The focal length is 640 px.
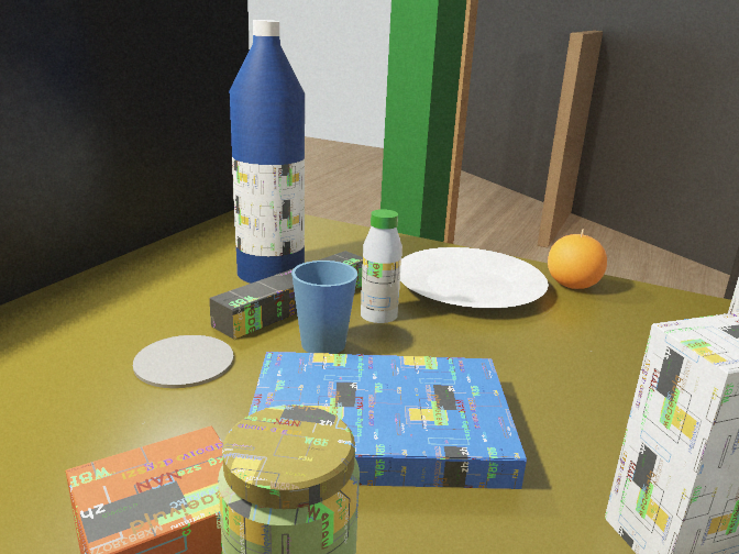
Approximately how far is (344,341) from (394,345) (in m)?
0.055

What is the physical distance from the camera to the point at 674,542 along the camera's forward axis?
0.398 meters

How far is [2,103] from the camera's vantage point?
68.6cm

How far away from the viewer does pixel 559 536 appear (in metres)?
0.446

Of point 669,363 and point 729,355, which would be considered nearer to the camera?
point 729,355

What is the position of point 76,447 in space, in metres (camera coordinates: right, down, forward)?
(-0.233, 0.136, 0.515)

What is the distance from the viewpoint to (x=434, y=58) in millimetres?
1883

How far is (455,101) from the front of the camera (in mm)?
2140

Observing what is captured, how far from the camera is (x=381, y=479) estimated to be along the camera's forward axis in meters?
0.485

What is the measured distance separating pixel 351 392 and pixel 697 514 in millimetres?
275

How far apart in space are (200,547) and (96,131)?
599 millimetres

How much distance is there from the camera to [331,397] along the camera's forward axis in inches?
21.40

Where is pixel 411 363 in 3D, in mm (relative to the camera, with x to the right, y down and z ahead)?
(40, 81, 600)

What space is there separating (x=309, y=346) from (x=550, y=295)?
0.342m

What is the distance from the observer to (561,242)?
2.724 ft

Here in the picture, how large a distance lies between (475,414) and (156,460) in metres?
0.253

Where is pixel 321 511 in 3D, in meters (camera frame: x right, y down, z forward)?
(-0.022, 0.108, 0.296)

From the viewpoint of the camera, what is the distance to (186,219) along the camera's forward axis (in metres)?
0.988

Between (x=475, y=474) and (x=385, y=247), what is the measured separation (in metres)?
0.288
